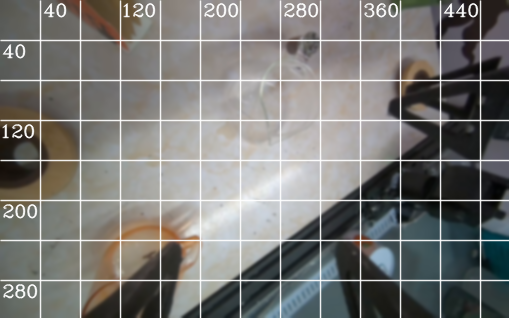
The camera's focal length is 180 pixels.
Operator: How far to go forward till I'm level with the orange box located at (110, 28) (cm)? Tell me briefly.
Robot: 17.7 cm along the approach axis.
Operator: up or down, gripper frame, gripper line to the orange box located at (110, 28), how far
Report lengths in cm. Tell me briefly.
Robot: Moving 11.4 cm up aligns it.
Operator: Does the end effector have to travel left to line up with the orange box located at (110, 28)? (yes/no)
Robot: yes
